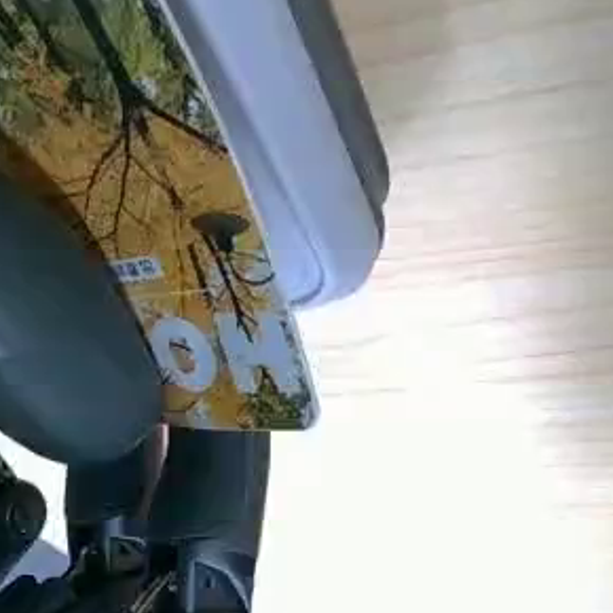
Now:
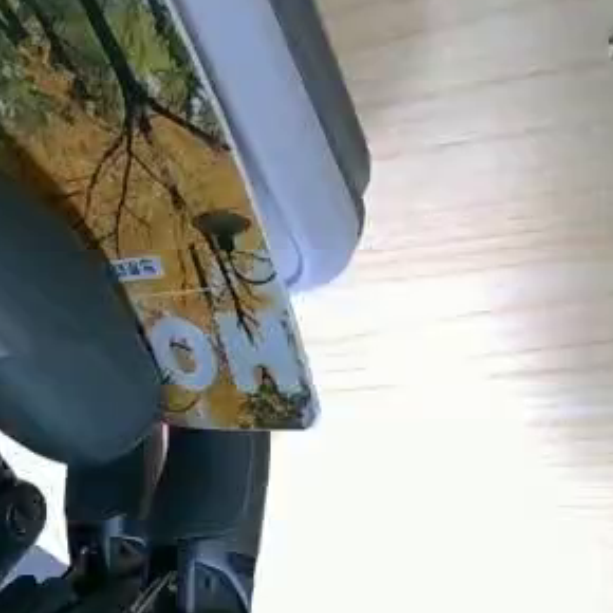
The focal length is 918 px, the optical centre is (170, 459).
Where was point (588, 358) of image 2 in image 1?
[596, 362]
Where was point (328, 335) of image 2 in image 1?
[337, 340]
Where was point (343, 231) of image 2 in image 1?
[364, 241]
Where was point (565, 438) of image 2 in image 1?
[574, 439]
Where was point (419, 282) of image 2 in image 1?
[433, 288]
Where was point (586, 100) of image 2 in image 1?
[604, 115]
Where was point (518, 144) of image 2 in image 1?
[535, 157]
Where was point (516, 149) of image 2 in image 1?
[533, 161]
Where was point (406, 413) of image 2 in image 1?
[417, 414]
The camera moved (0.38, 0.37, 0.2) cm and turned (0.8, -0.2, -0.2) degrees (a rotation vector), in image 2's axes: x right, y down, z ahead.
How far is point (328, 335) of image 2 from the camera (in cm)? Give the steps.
In image 1: (337, 340)
Lens distortion: small
Without the rotation = (337, 340) rotated by (-0.8, 0.2, 0.2) degrees = (340, 354)
Parallax in y = 354 - 335 = 19 px
Pixels from centre = 354 - 459 = -105 px
Depth = (focal length · move down - pixels from centre · move ahead) / parallax = (918 · 0.37 - (-105) · 0.2) / 19 = (339.66 - (-21)) / 19 = 360.66 / 19 = 19.0 cm
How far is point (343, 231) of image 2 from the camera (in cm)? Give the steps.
In image 1: (364, 241)
Lens distortion: small
Without the rotation = (364, 241) rotated by (-0.8, 0.2, 0.2) degrees = (367, 255)
Parallax in x = 367 - 343 = 24 px
Pixels from centre = 367 - 170 = 197 px
Depth = (focal length · move right - pixels from centre · move ahead) / parallax = (918 · 0.38 - 197 · 0.2) / 24 = (348.84 - 39.4) / 24 = 309.44 / 24 = 12.9 cm
